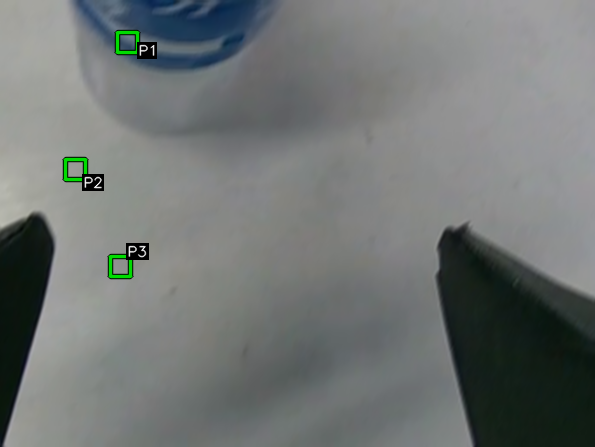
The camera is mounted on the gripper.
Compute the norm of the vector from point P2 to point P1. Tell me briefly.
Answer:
Roughly 115 mm.
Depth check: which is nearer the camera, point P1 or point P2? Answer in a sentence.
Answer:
Pretty sure it's point P1.
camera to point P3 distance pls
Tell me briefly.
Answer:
Roughly 276 mm from the viewpoint.
